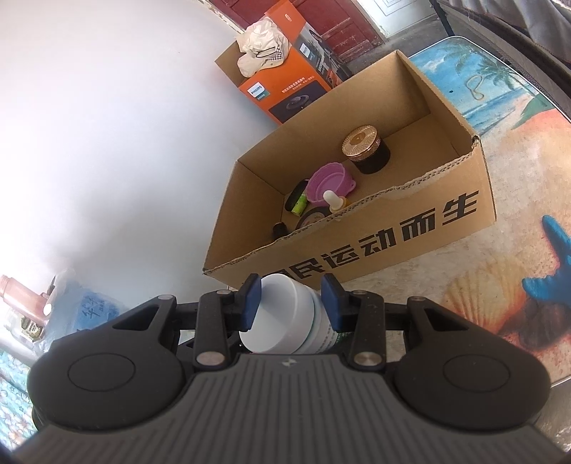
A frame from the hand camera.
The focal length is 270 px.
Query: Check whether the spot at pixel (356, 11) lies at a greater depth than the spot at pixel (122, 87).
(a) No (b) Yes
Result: (b) Yes
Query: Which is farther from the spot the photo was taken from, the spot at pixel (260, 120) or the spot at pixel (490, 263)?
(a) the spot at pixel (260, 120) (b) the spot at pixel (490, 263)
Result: (a) the spot at pixel (260, 120)
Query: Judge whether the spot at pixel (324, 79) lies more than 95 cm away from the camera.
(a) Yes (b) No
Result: (a) Yes
